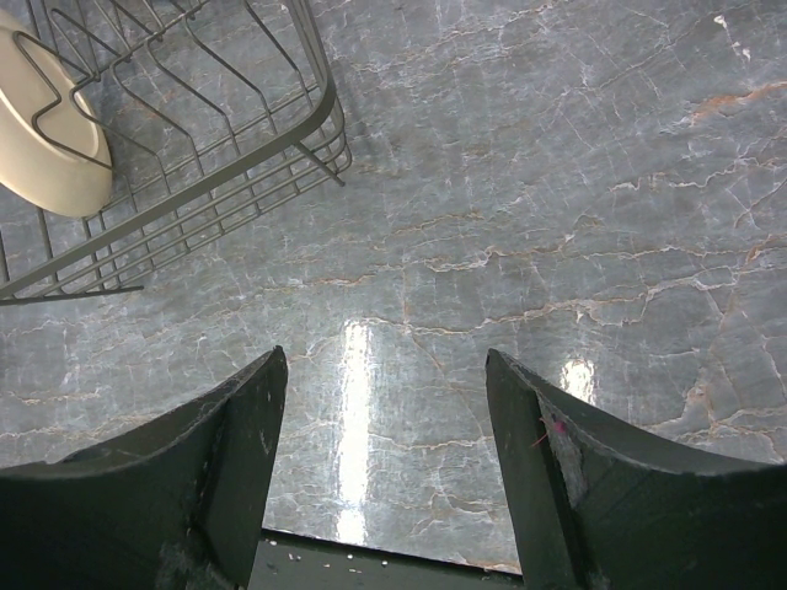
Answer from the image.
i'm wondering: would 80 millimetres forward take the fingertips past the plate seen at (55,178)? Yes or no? No.
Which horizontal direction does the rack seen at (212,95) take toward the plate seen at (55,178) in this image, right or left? Left.
